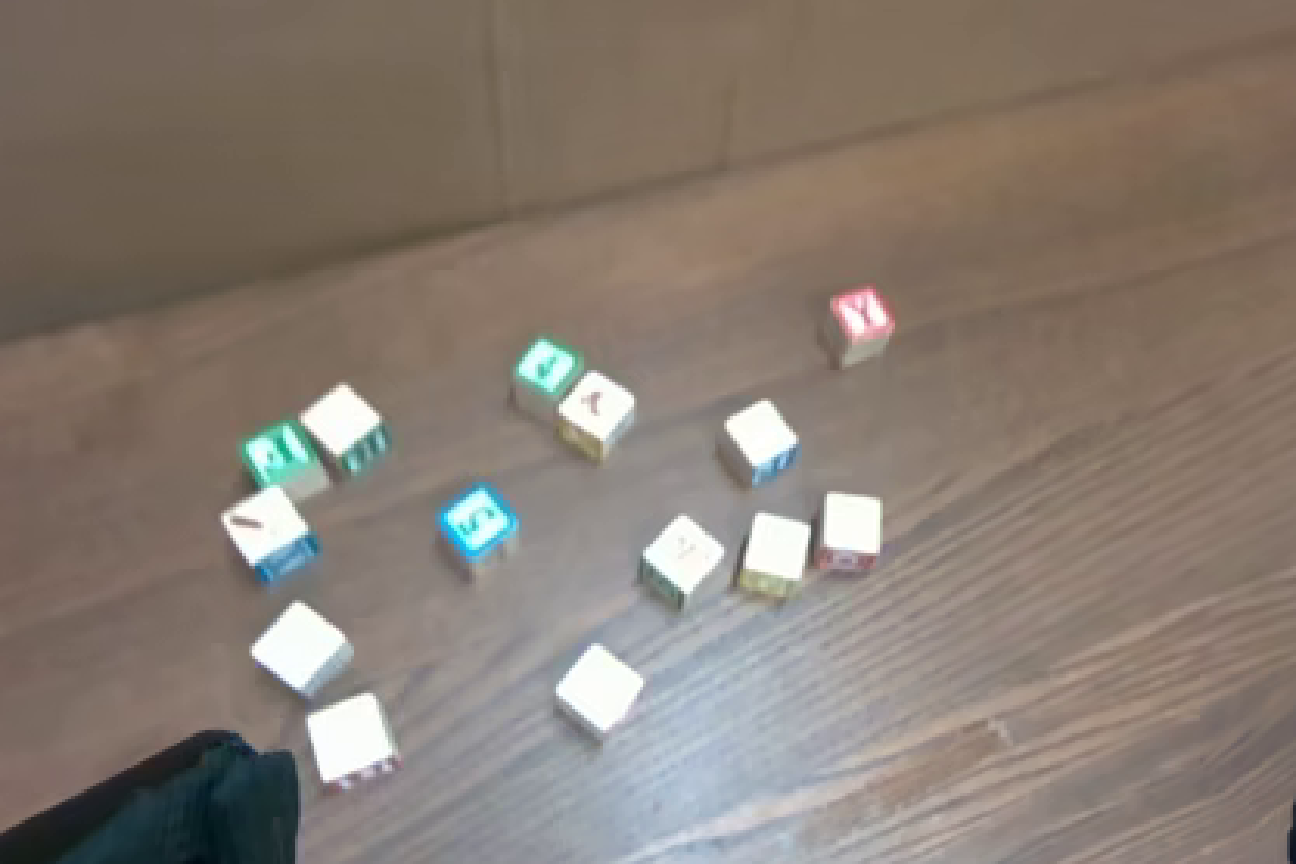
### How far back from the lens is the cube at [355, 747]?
Roughly 445 mm from the viewpoint.

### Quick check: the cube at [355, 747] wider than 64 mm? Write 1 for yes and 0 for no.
0

